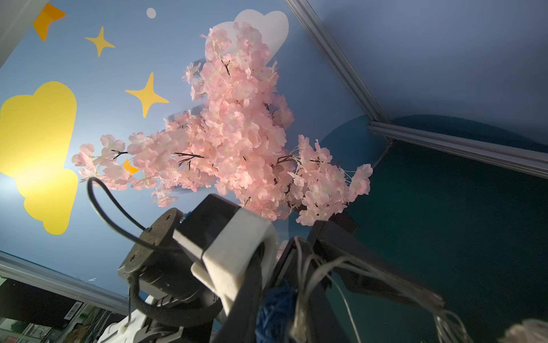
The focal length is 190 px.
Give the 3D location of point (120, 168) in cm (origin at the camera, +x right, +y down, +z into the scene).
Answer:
(-24.6, 0.9, 30.6)

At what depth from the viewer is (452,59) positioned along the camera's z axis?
14.12 inches

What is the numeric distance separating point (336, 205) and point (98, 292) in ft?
2.394

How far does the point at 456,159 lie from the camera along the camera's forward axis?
0.516 m

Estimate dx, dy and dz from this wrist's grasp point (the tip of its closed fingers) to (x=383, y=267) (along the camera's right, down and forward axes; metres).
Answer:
(0.077, 0.019, 0.041)

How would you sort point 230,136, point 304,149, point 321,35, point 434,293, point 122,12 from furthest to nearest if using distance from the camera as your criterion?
point 321,35 > point 122,12 > point 304,149 > point 230,136 > point 434,293

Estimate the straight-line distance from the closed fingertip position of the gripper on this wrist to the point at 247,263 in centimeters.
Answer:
1.7

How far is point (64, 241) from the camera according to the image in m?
0.528

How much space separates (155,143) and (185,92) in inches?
9.22

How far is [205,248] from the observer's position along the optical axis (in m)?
0.094

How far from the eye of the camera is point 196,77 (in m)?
0.500

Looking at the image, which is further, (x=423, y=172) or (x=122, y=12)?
(x=423, y=172)

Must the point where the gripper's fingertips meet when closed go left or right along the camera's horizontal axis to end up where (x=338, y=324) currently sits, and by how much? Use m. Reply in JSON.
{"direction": "right", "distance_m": 0.019}

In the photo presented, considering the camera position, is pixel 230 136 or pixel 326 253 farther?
pixel 230 136

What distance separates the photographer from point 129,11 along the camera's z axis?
42.9 cm

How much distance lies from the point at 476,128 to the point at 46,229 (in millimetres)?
1094

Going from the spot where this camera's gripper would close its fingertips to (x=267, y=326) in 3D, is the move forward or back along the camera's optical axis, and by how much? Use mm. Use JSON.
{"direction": "back", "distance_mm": 19}

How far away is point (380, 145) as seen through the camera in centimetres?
71.7

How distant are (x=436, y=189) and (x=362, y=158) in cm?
24.2

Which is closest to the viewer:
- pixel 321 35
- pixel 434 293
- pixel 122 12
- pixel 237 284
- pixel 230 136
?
pixel 237 284

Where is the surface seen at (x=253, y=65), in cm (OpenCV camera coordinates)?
(-3.4, -15.2, 32.6)

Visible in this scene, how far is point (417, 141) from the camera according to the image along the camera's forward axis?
54.6 cm

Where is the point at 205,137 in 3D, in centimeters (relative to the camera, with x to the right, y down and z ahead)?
(-15.4, -5.1, 42.8)

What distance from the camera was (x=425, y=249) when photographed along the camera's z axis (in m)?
0.452

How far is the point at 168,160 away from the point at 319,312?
0.340 metres

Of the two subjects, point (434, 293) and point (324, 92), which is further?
point (324, 92)

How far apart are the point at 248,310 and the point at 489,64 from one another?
0.494 m
